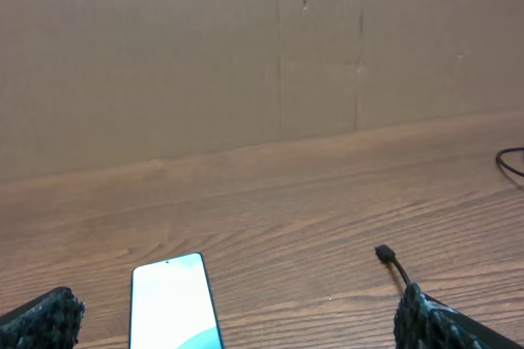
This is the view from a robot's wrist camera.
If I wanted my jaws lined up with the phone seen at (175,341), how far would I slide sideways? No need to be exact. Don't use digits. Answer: fifty-four millimetres to the left
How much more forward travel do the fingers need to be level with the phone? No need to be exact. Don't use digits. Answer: one hundred twenty millimetres
